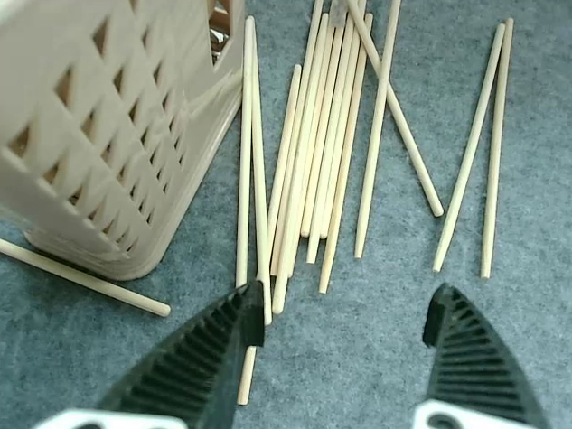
How far would I have to move to get from the basket wall at <103, 134> to pixel <411, 83> in a straight line in cm? Just the number. 20.2
Compute the norm of the vector from pixel <282, 23> to pixel <108, 36>. [cm] Just the number. 18.4
camera to the basket wall at <103, 134> distance pls
[cm] Just the number. 11.7
ok so pixel <411, 83> and pixel <106, 311>, which one is further away from the camera in this shot pixel <411, 83>
What's the range from the camera to pixel <108, 36> in cm? Just the number. 10.2
what is distance of pixel <282, 23> to the camera
[cm] Just the number. 26.3
What's the distance between pixel <227, 173> and pixel <106, 311> in cm? Just the number. 9.1
Determine the distance from pixel <230, 164> to pixel <291, 125>. [cm] Just the number. 4.3
